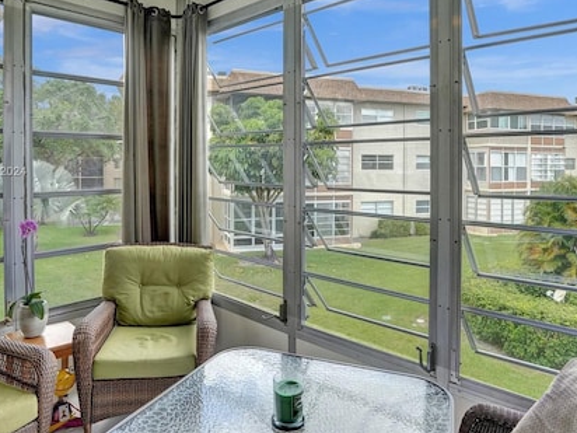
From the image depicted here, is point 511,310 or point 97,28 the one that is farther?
point 97,28

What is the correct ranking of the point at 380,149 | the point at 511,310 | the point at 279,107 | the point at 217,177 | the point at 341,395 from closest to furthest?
1. the point at 341,395
2. the point at 511,310
3. the point at 380,149
4. the point at 279,107
5. the point at 217,177

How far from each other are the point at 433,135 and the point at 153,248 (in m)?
1.97

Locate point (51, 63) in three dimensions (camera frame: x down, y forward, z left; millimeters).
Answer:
(-1097, 2944, 1693)

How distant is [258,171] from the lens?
3140 millimetres

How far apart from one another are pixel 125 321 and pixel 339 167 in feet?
5.53

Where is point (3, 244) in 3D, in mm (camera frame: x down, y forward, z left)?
(168, 2802, 1844)

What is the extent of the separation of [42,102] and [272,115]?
1.61 metres

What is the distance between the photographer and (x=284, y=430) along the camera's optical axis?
58.1 inches

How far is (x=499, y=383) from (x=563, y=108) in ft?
4.18

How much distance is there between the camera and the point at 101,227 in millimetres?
3318

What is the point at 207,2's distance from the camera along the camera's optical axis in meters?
3.27

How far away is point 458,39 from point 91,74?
2.62 m

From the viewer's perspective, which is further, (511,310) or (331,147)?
(331,147)

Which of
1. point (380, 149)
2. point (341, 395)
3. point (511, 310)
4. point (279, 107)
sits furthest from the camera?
point (279, 107)

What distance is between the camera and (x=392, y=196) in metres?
2.38

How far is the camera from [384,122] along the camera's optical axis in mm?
2359

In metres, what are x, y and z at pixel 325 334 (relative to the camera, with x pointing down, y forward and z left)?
(0.71, 2.68, -0.23)

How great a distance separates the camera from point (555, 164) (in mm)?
1820

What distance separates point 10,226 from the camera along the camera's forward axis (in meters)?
2.80

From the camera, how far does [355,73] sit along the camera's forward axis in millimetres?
2478

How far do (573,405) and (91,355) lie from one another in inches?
84.9

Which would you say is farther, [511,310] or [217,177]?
[217,177]
